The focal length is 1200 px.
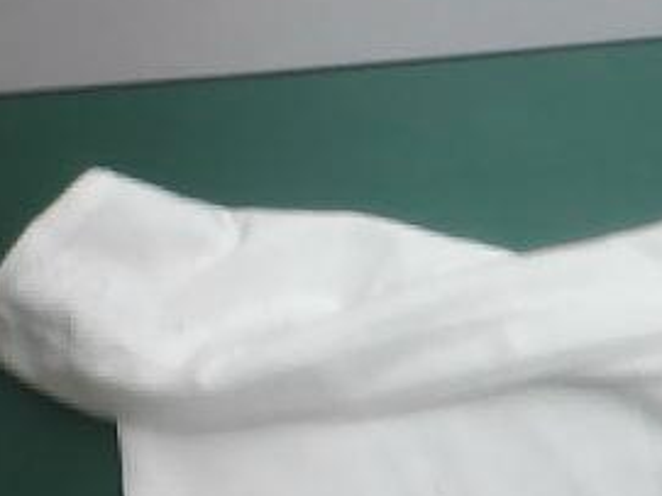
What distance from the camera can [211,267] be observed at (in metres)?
0.388

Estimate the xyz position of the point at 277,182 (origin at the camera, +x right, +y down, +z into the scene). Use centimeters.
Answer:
(-1.8, -2.2, 41.4)

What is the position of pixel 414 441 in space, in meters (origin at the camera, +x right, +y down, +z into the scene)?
(0.026, 0.060, 0.372)

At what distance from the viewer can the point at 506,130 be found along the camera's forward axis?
42.1 centimetres

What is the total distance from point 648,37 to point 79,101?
0.203 meters

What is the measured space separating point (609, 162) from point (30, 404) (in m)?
0.205

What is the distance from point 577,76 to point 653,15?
4.1 centimetres

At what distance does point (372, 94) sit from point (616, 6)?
0.099 m

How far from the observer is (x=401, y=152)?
0.418 metres

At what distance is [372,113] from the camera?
1.395 feet

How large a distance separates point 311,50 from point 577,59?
3.77 inches

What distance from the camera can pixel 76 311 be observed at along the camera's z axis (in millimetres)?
377

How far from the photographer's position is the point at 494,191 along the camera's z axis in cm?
41.0

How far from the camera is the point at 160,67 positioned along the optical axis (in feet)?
1.420

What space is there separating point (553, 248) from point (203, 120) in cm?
12.8

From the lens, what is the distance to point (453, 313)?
1.255ft

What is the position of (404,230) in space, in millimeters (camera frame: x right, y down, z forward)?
(24, -6, 396)

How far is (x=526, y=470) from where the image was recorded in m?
0.367
